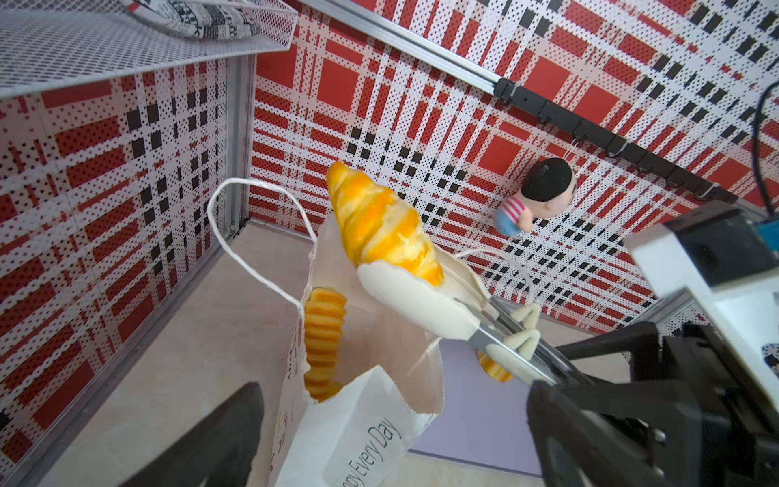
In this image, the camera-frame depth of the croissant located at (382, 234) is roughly 17.1 centimetres.
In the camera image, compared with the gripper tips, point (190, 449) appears lower.
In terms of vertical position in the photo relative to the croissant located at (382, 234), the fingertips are further down.
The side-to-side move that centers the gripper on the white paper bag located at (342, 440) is 4.0 centimetres left.
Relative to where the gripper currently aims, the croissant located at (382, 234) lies 0.7 centimetres left and 1.4 centimetres up.
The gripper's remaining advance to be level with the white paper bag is 6.1 centimetres.
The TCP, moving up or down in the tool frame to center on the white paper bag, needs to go 13.7 centimetres down.
